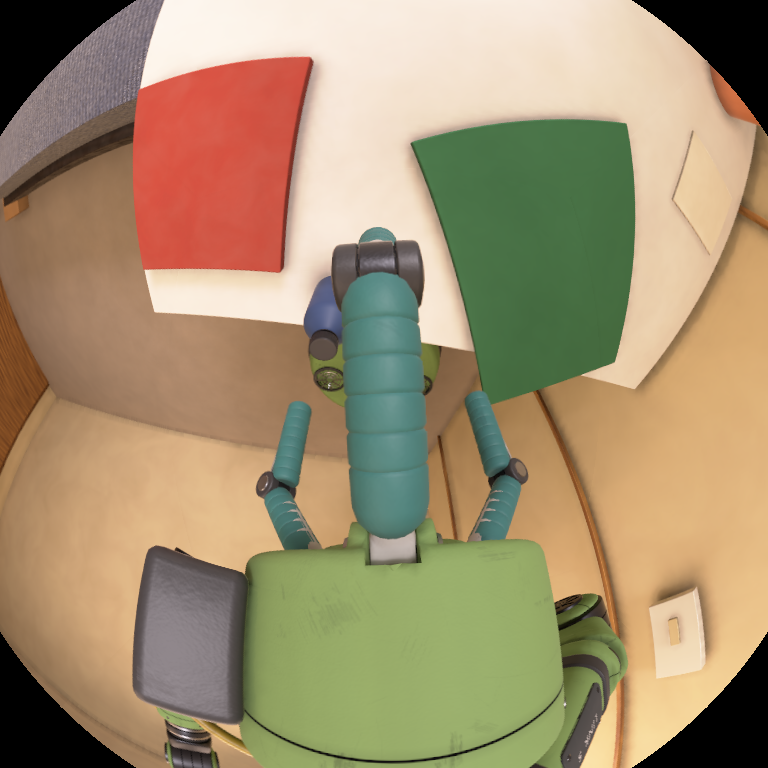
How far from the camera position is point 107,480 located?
49.98 inches

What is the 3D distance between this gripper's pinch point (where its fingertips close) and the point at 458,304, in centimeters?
26.5

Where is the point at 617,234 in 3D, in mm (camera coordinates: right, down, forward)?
(327, -210, 246)

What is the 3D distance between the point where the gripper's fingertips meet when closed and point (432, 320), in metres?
0.26

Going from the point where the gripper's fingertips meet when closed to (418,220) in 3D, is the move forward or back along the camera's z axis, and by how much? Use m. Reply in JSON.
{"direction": "forward", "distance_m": 0.143}

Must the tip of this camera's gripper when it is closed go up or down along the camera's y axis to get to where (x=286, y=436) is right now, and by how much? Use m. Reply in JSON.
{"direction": "down", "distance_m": 0.037}

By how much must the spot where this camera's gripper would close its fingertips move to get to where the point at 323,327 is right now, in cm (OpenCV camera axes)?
(-6.0, -4.5, 13.0)

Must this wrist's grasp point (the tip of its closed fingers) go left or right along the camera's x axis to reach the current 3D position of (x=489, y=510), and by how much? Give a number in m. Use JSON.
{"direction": "right", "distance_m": 0.041}

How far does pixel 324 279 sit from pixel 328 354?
11.5cm

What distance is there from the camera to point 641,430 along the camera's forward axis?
487 millimetres

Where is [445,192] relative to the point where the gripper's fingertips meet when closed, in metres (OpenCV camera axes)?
(0.065, -0.193, 0.107)

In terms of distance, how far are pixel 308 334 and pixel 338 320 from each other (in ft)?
0.13

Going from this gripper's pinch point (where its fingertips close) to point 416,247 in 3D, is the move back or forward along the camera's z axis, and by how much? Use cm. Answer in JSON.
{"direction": "back", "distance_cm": 8.8}

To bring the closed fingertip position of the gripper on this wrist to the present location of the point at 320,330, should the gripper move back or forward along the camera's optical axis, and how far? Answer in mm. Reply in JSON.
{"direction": "forward", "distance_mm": 124}

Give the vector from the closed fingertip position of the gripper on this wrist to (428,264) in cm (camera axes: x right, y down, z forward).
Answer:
(5.4, -13.7, 18.3)

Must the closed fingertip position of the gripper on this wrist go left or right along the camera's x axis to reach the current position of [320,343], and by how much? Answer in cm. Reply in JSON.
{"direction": "left", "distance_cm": 6.0}

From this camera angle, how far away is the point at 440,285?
33.7cm

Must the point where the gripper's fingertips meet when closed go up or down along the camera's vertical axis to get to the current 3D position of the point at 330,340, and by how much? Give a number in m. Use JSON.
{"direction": "up", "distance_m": 0.030}

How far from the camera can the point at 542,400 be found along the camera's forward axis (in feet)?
2.96
